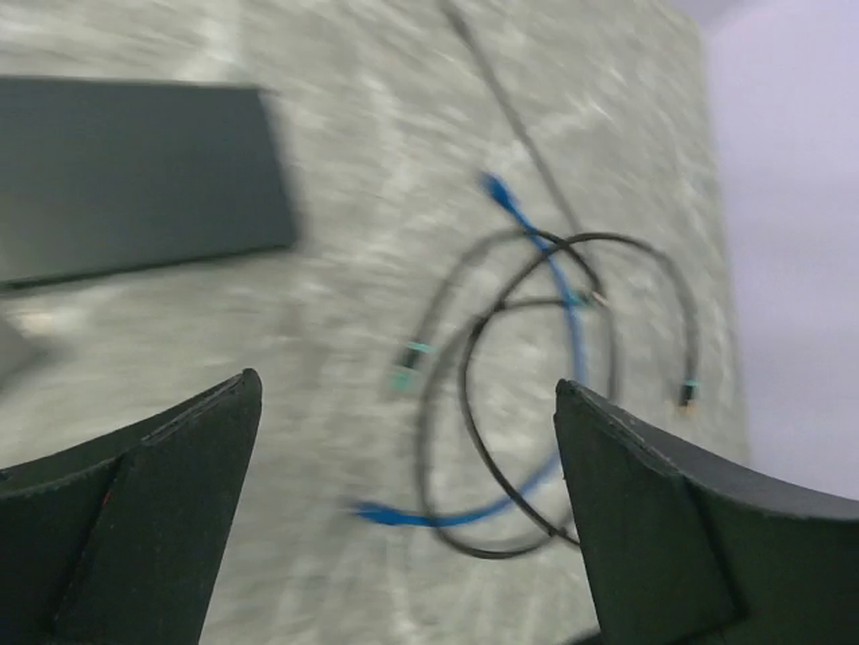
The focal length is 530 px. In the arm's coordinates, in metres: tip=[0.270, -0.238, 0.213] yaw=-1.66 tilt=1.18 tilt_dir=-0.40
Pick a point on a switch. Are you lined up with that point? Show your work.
Switch: pixel (134, 175)
Where the gripper would land if lowered vertically: (218, 408)
Gap right in the image ≈ -0.060 m
Gap up in the image ≈ 0.119 m
Image right, in the arm's axes = (cos(yaw), sin(yaw)) = (cos(-1.66), sin(-1.66)) = (-0.089, -0.996)
Image up, in the arm's axes = (-sin(yaw), cos(yaw)) = (0.996, -0.089)
Move = gap right * image right + gap up * image up = -0.060 * (-0.089, -0.996) + 0.119 * (0.996, -0.089) = (0.124, 0.049) m
New position = tip + move = (0.270, -0.238) + (0.124, 0.049) = (0.394, -0.189) m
Length of the move = sqrt(0.124^2 + 0.049^2) = 0.133 m
Lined up (within 0.02 m)? 0.133 >= 0.02, so no
